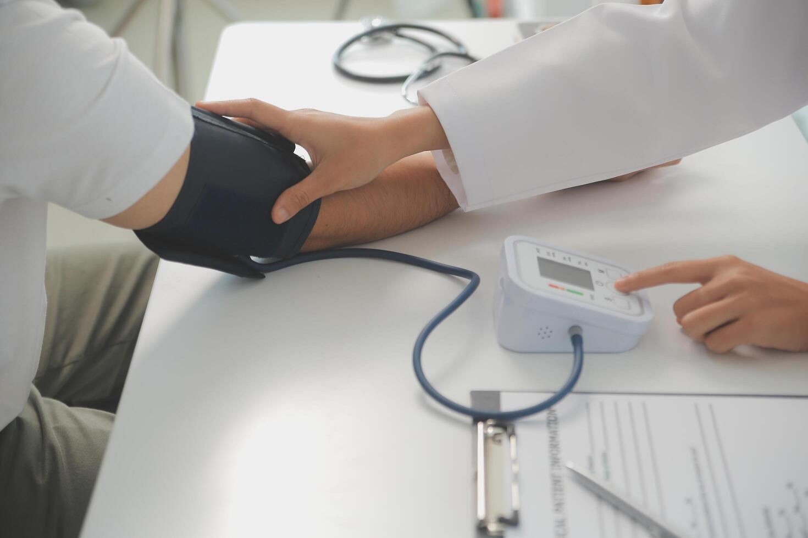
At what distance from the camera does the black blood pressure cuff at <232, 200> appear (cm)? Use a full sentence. The depth of the black blood pressure cuff at <232, 200> is 82.0 cm.
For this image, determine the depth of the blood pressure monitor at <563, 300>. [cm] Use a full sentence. In this image, the depth of the blood pressure monitor at <563, 300> is roughly 77.5 cm.
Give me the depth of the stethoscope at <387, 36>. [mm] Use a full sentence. The camera sees the stethoscope at <387, 36> at a depth of 1240 mm.
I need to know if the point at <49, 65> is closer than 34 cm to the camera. Nope.
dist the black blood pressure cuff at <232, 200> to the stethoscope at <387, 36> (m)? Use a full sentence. The straight-line distance between the black blood pressure cuff at <232, 200> and the stethoscope at <387, 36> is 0.497 m.
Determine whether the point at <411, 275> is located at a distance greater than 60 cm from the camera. Yep.
